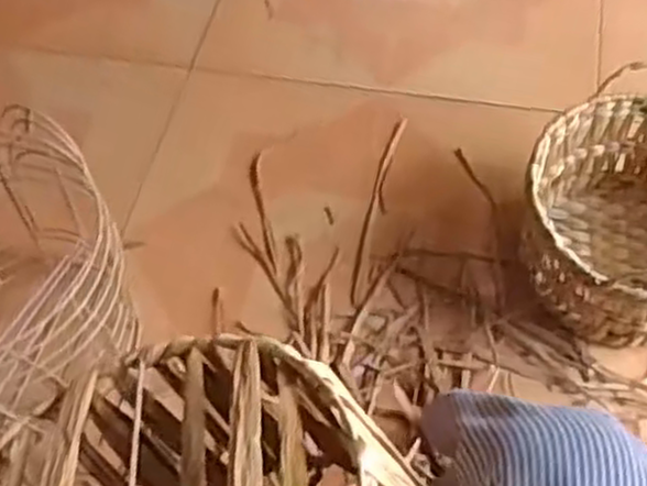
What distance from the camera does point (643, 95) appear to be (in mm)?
917

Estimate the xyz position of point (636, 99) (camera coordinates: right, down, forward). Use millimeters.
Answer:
(360, -165, 925)

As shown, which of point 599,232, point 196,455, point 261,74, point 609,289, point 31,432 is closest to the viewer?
point 196,455

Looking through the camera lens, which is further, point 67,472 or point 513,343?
point 513,343

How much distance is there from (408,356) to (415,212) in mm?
200

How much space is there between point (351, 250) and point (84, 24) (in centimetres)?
57.1

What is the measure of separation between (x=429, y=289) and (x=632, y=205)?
0.294 meters

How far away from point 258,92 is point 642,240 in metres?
0.560

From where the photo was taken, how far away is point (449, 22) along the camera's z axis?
1.224m

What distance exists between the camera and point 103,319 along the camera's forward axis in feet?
2.721

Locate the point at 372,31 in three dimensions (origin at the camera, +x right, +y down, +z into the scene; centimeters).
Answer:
(7.4, -31.6, 121.6)

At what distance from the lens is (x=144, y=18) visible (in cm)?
126.6

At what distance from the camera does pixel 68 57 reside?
123.6 centimetres

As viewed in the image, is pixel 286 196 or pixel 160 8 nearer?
pixel 286 196

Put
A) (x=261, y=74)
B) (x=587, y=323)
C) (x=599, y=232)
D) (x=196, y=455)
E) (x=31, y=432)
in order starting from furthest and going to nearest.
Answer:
1. (x=261, y=74)
2. (x=599, y=232)
3. (x=587, y=323)
4. (x=31, y=432)
5. (x=196, y=455)

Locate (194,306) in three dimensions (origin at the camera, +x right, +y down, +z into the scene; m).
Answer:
(-0.155, 0.075, 1.012)

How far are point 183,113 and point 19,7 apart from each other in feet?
1.108

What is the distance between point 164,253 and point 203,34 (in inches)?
14.90

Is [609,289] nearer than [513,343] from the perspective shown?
Yes

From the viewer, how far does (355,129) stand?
1133 mm

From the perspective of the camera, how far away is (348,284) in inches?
39.83

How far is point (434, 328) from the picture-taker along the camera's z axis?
97.2 cm

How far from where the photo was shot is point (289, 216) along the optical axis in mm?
1072
